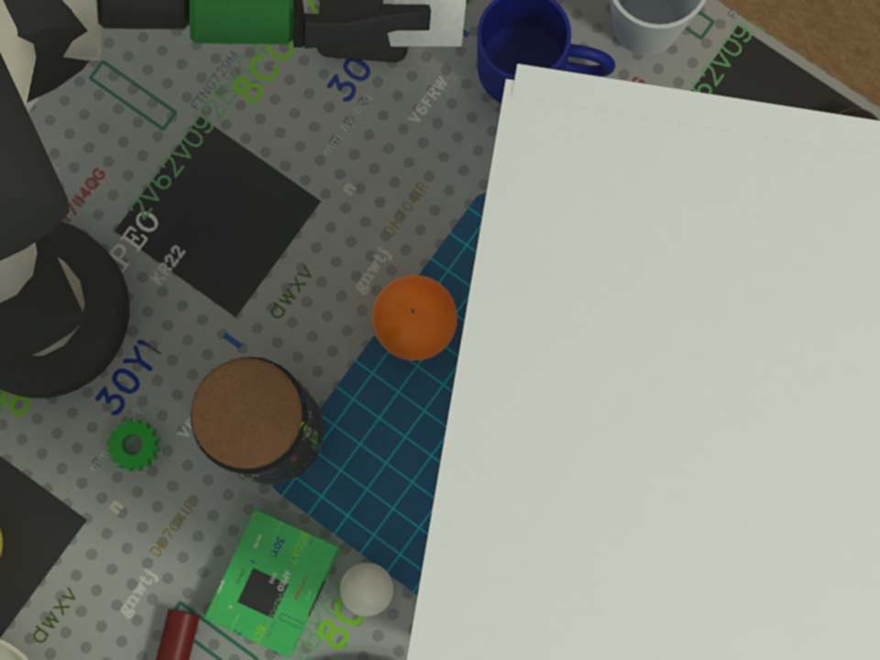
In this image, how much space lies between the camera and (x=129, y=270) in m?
1.361

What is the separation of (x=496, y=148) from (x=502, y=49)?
2.306ft

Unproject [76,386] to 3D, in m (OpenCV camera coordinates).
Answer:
(-0.279, 0.043, 1.331)

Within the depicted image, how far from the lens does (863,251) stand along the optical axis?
2.228ft

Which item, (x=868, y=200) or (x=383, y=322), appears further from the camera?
(x=383, y=322)

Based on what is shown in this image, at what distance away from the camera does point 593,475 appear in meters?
0.669

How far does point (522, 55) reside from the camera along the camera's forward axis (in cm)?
137.4

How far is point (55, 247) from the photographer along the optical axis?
132.9cm

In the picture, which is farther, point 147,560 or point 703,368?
point 147,560

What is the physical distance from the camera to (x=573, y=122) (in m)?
0.689

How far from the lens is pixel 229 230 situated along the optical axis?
4.473 feet

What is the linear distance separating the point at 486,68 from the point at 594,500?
69.7 centimetres

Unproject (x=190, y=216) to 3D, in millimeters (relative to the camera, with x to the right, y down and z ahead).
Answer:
(-196, -89, 1366)

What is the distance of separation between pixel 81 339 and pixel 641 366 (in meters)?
0.733

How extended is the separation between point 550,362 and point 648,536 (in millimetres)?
77

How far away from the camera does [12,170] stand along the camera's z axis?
90.4cm

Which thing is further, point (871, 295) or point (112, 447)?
point (112, 447)
